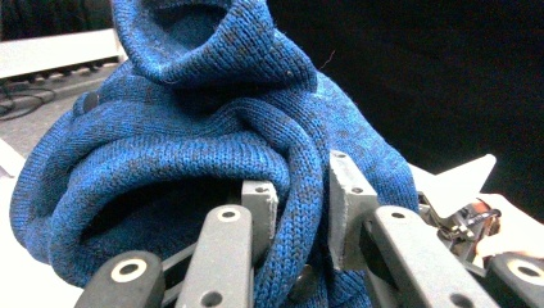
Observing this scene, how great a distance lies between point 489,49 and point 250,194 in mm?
919

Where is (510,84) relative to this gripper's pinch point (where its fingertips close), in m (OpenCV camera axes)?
(0.607, -0.186, 0.598)

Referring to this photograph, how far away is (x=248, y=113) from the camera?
9.3 cm

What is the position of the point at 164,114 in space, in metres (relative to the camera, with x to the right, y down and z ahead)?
(-0.036, -0.013, 0.095)

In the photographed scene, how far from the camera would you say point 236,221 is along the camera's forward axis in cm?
7.0

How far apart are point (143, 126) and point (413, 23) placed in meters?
1.00

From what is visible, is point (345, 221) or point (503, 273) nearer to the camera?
point (503, 273)

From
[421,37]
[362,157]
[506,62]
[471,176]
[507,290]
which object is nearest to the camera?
[507,290]

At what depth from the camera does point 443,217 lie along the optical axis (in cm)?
32.9

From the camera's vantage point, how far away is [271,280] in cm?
7.5

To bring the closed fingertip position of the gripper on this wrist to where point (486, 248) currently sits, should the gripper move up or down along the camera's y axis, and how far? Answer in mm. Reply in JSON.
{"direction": "down", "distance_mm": 100}

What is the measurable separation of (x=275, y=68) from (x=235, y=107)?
0.02 meters

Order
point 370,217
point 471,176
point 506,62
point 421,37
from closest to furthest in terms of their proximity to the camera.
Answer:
1. point 370,217
2. point 471,176
3. point 506,62
4. point 421,37

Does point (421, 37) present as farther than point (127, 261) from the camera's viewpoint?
Yes

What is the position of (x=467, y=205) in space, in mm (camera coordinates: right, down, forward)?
(222, 59, 310)

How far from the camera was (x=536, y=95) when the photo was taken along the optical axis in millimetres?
675

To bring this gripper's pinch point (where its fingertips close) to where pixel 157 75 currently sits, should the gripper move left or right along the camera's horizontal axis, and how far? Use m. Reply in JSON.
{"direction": "left", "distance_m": 0.047}

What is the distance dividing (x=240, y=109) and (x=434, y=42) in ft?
3.12

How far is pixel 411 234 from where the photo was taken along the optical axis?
65 millimetres

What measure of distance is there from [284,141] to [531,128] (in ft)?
2.94

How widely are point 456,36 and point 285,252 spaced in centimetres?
95.0

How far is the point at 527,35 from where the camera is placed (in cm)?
66.1

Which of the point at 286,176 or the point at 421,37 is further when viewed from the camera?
the point at 421,37

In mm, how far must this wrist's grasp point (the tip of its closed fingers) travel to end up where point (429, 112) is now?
944

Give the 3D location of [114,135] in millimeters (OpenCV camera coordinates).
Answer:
(-51, -6, 90)

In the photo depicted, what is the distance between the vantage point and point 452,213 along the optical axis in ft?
1.04

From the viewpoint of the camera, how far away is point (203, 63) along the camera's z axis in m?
0.08
